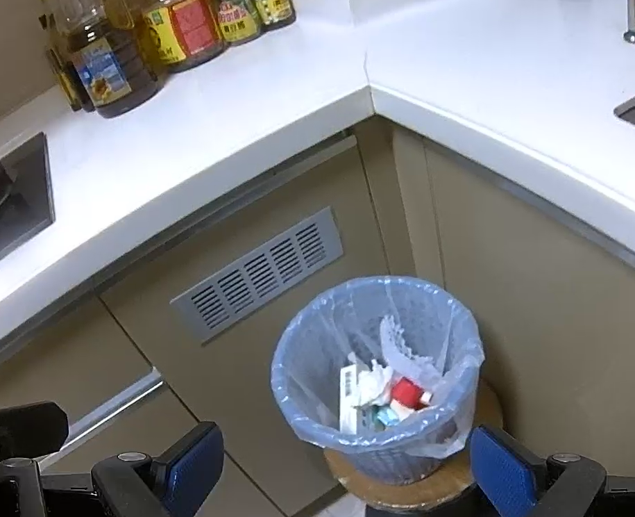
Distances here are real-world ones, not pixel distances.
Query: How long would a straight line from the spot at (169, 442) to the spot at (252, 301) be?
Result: 243 mm
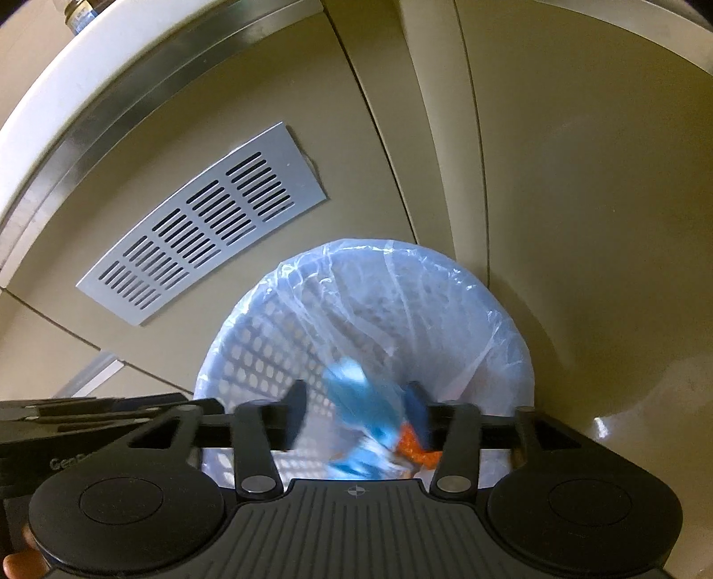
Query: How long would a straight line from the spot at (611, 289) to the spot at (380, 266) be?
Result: 166 mm
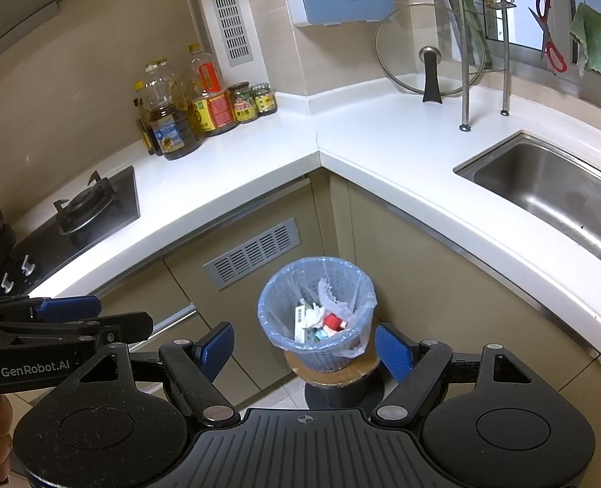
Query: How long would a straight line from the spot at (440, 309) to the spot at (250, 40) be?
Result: 900 mm
